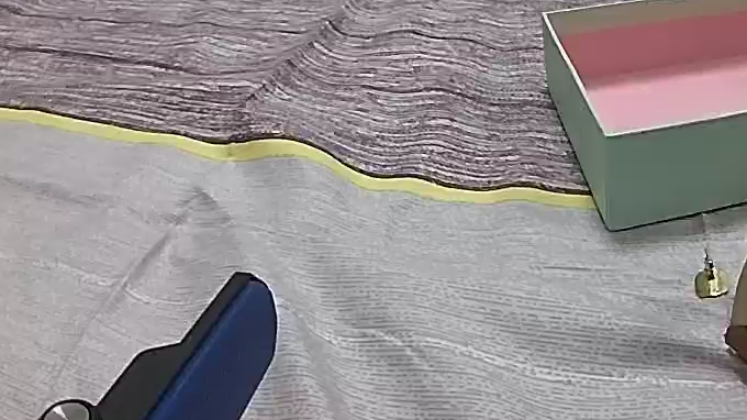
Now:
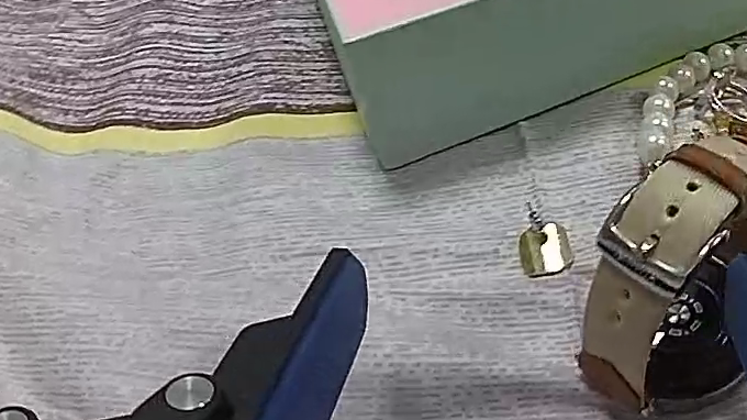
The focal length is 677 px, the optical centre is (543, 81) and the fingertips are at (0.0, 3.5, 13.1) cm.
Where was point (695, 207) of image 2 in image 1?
out of view
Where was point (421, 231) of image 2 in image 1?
[632, 265]
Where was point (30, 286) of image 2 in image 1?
[349, 253]
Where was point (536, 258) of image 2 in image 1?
[705, 287]
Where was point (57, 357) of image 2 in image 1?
[369, 295]
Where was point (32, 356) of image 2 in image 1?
[344, 295]
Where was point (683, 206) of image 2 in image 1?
out of view
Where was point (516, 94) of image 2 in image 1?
[701, 193]
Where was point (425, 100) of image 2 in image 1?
[646, 186]
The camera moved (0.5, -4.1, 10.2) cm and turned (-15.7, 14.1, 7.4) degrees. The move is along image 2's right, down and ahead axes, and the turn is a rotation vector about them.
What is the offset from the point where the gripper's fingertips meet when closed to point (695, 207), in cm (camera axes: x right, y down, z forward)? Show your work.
In image 1: out of view, so can't triangulate
Depth by eye ≈ 11.3 cm
Right of the camera = (x - centre x) · depth / focal length = (695 - 543) · 11.3 / 677 = 2.5 cm
Down from the camera = (y - centre y) · depth / focal length = (207 - 81) · 11.3 / 677 = 2.1 cm
Offset = (right, down, depth) - fingertips = (2.5, 2.1, 11.3) - (0.0, 3.5, 13.1) = (2.5, -1.4, -1.8) cm
Between the fingers? maybe
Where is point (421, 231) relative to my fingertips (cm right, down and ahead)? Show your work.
In image 1: (632, 265)
Lens distortion: small
Corrected for the turn = (632, 265) rotated by (15.7, -14.1, -7.4) degrees = (474, 73)
Disparity in y = 73 - 231 = -158 px
Pixels from centre = 73 - 81 = -8 px
Depth = (focal length · move down - pixels from centre · move ahead) / disparity = (677 · (-4.1) - (-8) · 10.2) / (-158) = (-2775.7 - (-81.6)) / (-158) = -2694.1 / (-158) = 17.1 cm
Right of the camera ≈ -3.2 cm
Down from the camera ≈ 3.9 cm
Offset = (right, down, depth) - fingertips = (-3.2, 3.9, 17.1) - (0.0, 3.5, 13.1) = (-3.2, 0.4, 4.0) cm
Between the fingers? no
